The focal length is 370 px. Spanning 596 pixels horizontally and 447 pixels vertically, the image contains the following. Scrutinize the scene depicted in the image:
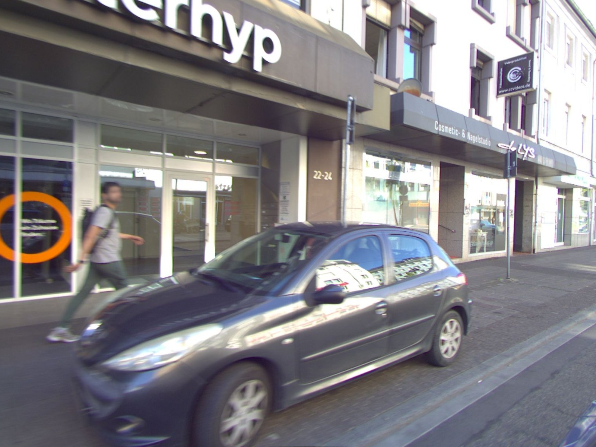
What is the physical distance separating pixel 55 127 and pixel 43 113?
0.77 m

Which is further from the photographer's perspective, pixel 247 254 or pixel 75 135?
pixel 75 135

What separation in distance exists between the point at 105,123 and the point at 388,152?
279 inches

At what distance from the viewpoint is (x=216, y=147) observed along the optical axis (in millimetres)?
8784

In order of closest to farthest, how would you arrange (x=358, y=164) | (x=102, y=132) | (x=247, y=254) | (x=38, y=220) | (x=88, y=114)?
(x=247, y=254) < (x=38, y=220) < (x=88, y=114) < (x=102, y=132) < (x=358, y=164)

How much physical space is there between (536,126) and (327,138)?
1189 centimetres

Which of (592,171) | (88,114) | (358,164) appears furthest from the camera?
(592,171)

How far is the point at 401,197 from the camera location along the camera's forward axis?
11224 mm

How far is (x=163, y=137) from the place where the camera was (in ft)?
26.1

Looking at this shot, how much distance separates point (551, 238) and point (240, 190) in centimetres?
1451

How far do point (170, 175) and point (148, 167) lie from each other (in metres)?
0.44

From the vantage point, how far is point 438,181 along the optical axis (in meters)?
12.2

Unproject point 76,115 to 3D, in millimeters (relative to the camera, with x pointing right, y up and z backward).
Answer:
(-3750, 1757, -6338)

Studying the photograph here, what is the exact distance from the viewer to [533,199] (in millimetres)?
15312

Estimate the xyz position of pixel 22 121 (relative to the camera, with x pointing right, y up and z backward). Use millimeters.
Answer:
(-4616, 1649, -6317)

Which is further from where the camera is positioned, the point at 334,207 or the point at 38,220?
the point at 334,207

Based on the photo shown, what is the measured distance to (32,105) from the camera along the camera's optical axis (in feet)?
19.5

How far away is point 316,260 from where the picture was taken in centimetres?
444

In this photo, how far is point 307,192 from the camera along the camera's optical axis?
7668 mm

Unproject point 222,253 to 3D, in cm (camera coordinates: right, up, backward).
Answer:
(-70, -27, -349)

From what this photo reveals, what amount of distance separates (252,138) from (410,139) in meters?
3.87

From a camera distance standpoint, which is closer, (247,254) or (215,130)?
(247,254)

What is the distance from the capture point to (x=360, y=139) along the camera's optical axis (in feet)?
27.6
